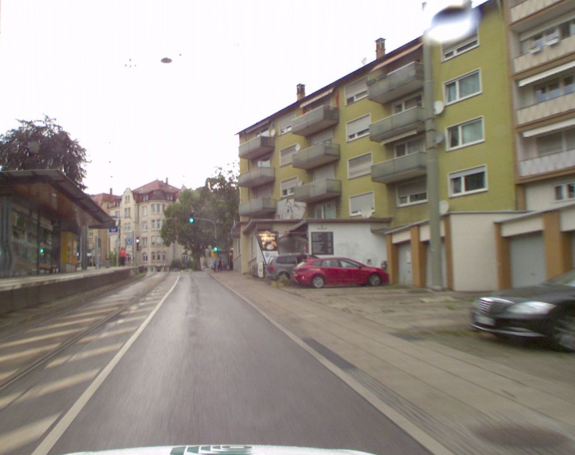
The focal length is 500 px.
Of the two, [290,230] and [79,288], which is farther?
[290,230]

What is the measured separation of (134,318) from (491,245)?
15129mm

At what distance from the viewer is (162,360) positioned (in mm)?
7013

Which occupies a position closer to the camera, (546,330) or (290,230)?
(546,330)

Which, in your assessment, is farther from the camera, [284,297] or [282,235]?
[282,235]

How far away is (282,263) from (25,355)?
20823mm

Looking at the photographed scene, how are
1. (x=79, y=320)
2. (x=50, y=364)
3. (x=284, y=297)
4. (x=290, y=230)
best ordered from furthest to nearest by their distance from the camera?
(x=290, y=230) → (x=284, y=297) → (x=79, y=320) → (x=50, y=364)

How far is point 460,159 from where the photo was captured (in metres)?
31.6

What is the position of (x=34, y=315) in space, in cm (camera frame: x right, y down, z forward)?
(-658, 225, 1198)

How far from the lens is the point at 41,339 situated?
27.6 ft

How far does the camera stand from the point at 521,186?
2836 cm

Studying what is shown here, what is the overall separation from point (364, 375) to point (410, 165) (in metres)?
27.3

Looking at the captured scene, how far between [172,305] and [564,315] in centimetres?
1062

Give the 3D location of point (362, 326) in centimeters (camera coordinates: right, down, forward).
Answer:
(147, 205, 1070)

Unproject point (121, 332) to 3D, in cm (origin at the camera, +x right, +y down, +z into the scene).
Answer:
(-331, 205, 939)

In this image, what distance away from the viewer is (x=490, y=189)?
29953 mm

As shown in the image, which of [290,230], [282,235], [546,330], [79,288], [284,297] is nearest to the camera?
[546,330]

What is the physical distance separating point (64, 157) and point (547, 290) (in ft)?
193

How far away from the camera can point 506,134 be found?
2954 centimetres

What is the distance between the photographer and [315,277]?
945 inches

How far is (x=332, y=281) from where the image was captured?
24.2 metres

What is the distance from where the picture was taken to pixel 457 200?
3148 centimetres

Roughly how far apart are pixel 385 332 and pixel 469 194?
22.9m
